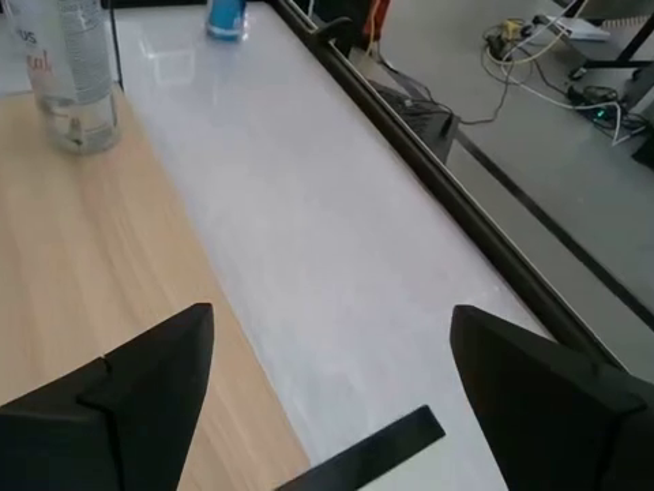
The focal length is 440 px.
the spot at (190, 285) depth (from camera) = 30.5 cm
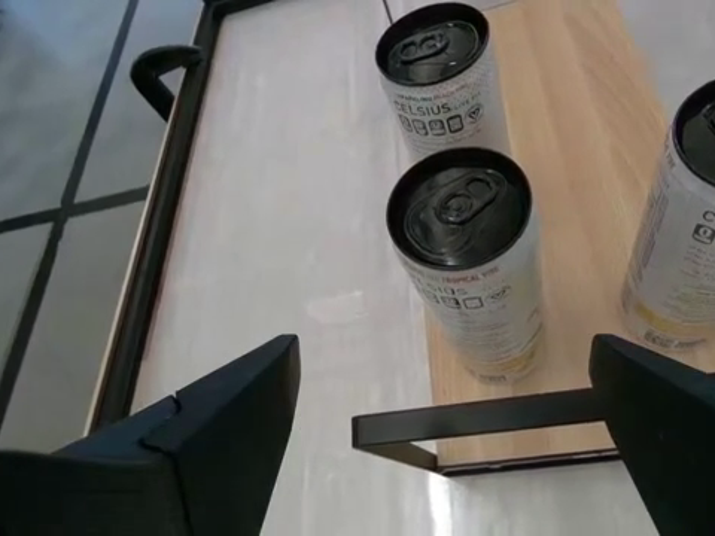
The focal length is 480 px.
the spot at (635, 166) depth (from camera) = 30.7 cm
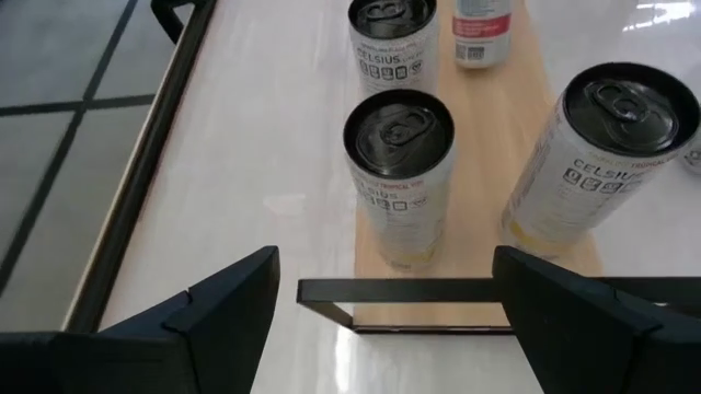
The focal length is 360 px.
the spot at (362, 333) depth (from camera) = 31.1 cm
